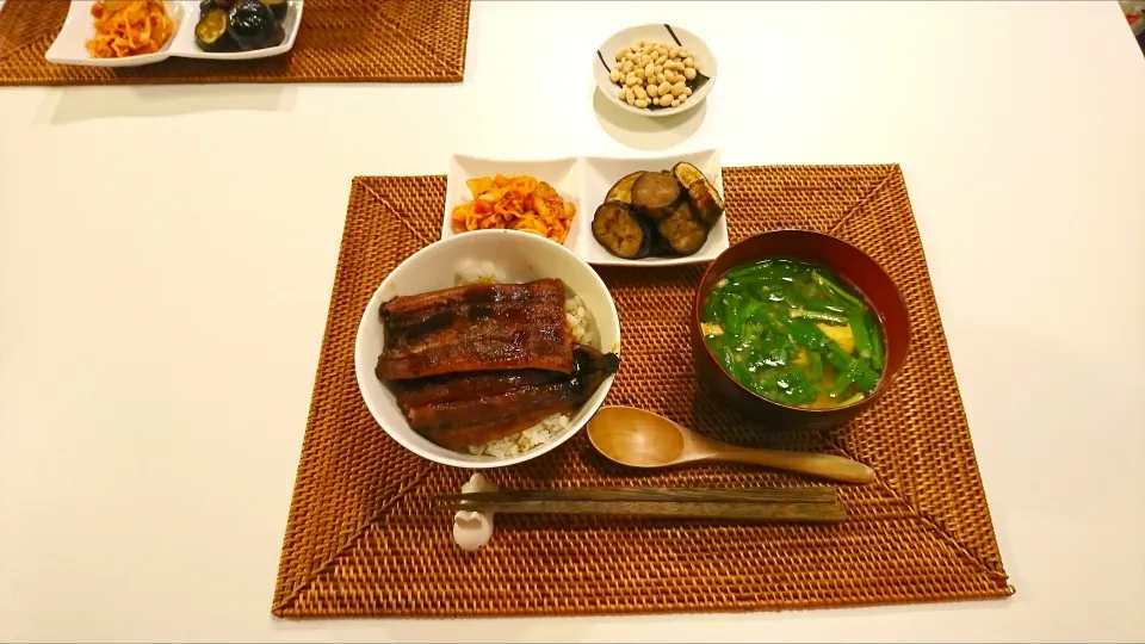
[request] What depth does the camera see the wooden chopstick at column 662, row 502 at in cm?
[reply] Maybe 42 cm.
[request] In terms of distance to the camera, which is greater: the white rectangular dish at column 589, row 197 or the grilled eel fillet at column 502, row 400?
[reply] The white rectangular dish lies farther out.
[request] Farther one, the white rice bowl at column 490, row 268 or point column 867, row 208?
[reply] Point column 867, row 208 is the more distant one.
